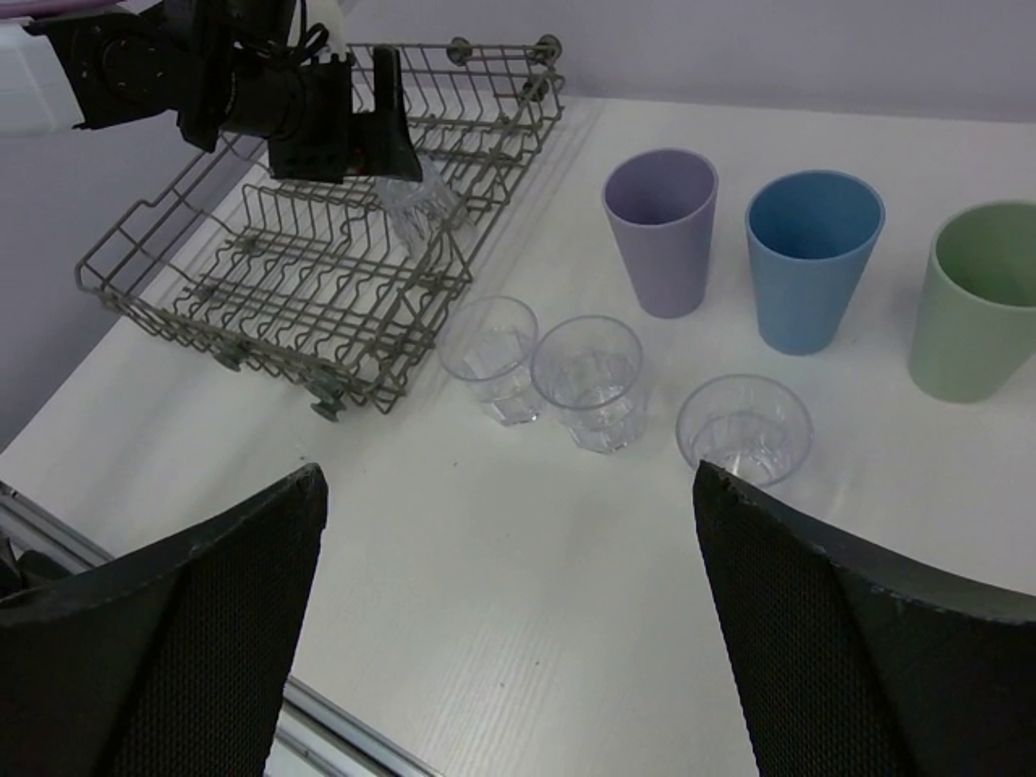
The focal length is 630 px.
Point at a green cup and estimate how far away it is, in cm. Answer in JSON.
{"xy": [976, 316], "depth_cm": 36.9}
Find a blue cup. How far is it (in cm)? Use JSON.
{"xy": [815, 222], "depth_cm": 47.1}
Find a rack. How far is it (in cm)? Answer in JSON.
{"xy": [303, 292], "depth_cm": 72.0}
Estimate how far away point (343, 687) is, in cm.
47.3
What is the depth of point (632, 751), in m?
0.401
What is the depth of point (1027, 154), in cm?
55.2
